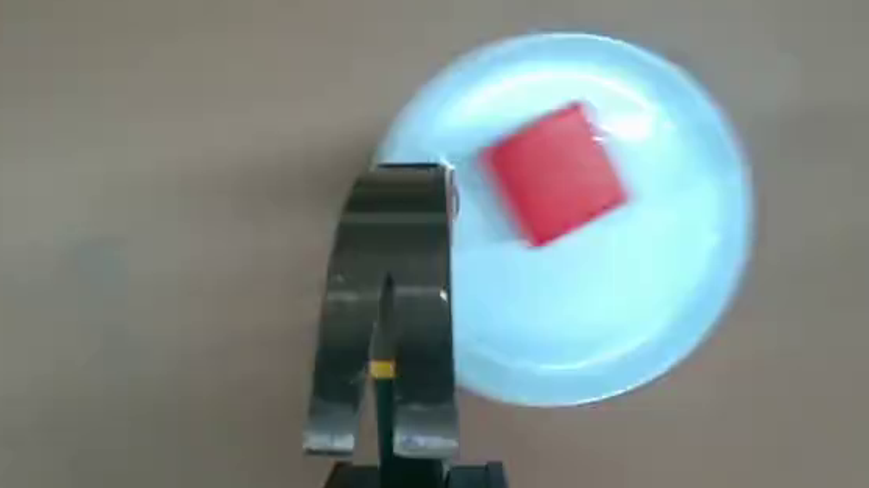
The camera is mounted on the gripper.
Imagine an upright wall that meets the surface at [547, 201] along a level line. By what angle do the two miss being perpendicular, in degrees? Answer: 19
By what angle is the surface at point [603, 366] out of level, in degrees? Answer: 34
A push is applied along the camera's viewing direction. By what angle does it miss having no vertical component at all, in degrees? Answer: 80
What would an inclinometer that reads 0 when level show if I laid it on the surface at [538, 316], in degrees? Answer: 5
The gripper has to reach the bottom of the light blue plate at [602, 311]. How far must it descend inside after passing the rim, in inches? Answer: 0.7
